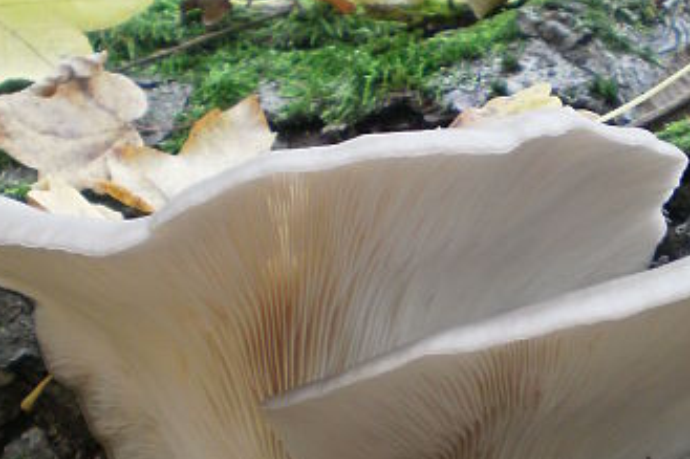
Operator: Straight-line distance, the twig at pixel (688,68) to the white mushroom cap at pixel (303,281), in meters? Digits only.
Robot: 0.111
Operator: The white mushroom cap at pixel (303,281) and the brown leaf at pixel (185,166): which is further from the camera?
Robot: brown leaf
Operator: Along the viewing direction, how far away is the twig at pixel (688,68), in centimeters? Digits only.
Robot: 35.1
